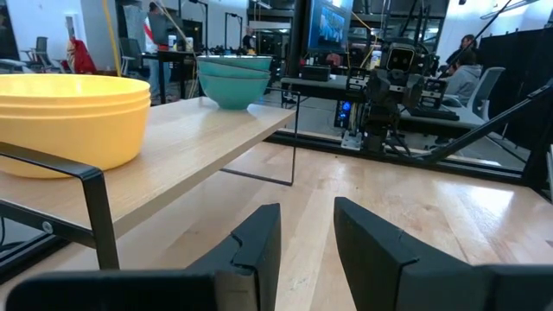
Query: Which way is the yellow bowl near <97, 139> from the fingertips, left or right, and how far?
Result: 14.2cm to the left or so.
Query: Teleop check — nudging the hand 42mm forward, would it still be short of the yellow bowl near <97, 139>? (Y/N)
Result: Y
